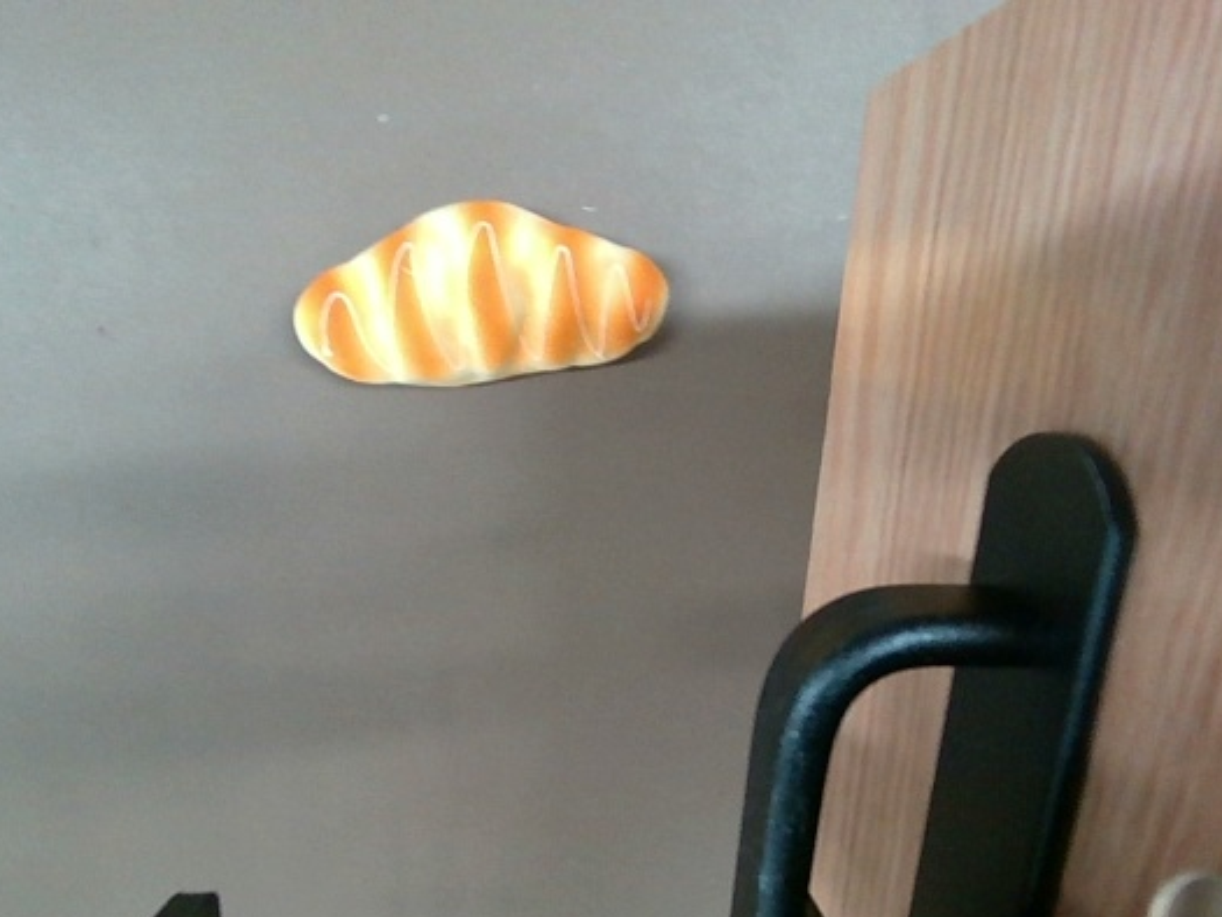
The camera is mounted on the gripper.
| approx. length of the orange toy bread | 0.132m |
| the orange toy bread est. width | 0.061m |
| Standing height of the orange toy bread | 0.037m |
